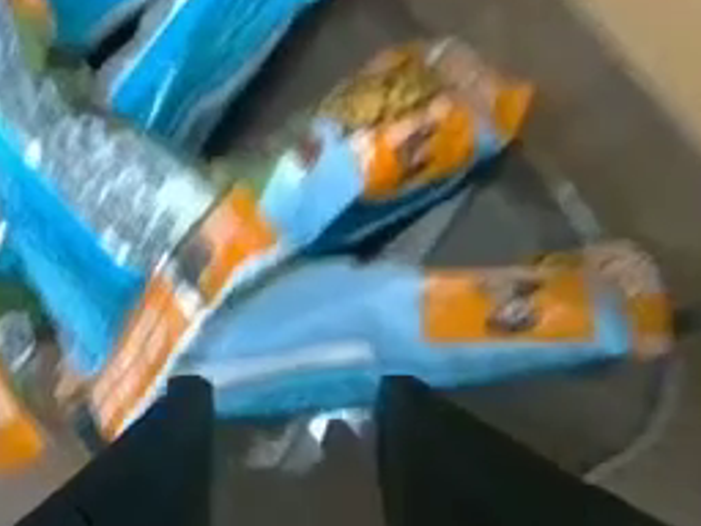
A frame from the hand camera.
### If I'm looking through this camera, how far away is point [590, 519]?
73 millimeters

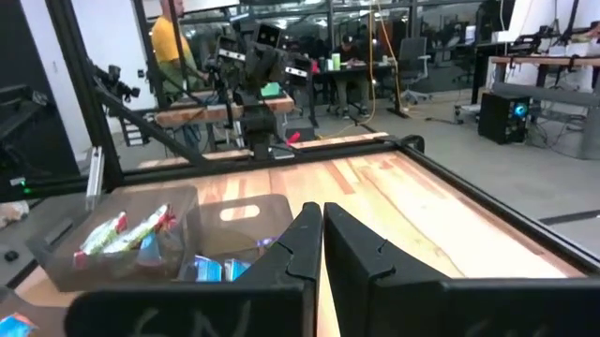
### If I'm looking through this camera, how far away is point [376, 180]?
656 millimeters

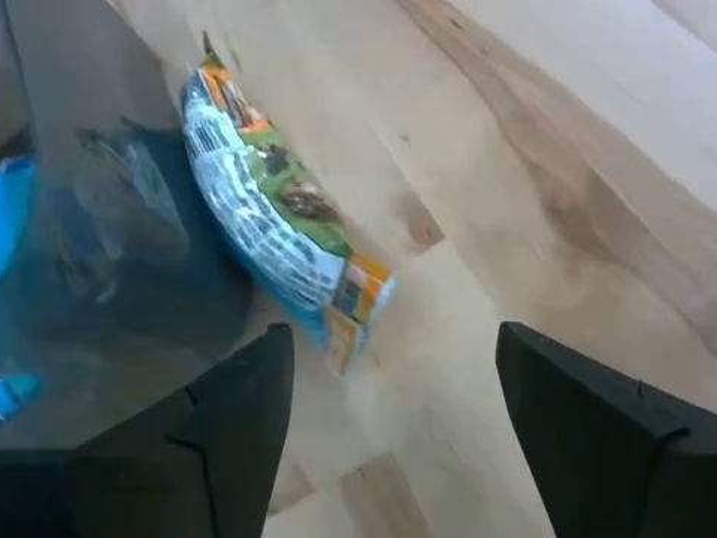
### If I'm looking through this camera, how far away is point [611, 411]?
68 millimeters

